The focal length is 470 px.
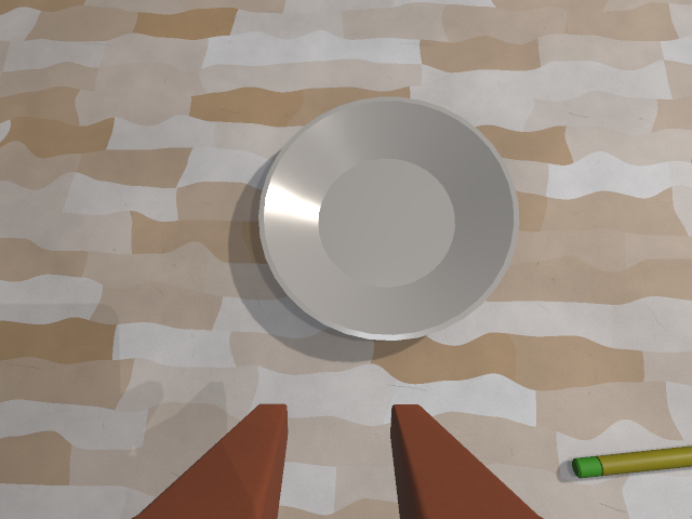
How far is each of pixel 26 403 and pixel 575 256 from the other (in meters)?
0.33

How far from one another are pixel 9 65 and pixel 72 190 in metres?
0.12

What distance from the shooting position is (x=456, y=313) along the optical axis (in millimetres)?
248

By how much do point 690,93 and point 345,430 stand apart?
298 mm

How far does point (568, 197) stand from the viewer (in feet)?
0.93

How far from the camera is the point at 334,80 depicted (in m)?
0.32

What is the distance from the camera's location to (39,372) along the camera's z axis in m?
0.28

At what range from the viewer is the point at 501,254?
0.840ft

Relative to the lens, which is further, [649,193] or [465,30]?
[465,30]

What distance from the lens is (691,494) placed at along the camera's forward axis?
0.24m

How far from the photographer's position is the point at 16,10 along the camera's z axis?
34.9cm

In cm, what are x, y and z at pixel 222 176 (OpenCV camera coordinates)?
(-8.0, -5.3, 30.2)

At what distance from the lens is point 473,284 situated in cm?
25.5

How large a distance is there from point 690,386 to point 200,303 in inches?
10.88

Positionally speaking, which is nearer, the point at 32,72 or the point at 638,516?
the point at 638,516

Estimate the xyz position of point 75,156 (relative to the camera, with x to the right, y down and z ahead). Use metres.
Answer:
(-0.181, -0.069, 0.313)

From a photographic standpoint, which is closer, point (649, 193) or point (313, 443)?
point (313, 443)
